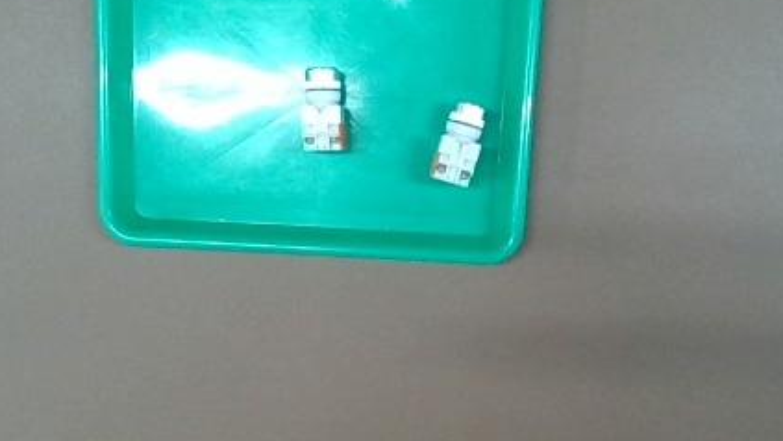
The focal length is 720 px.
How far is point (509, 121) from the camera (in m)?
0.57
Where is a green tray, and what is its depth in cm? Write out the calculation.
Pixel: (217, 4)
Opposite edges: (99, 74), (533, 98)
Size in the image = √((533 - 99)² + (98 - 74)²) = 435 px
Actual size ≈ 33.7 cm
Distance = focal length · actual size / size in the image = 720 · 33.7 / 435 = 55.8 cm
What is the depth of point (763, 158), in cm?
58.6
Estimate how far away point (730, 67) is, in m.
0.57
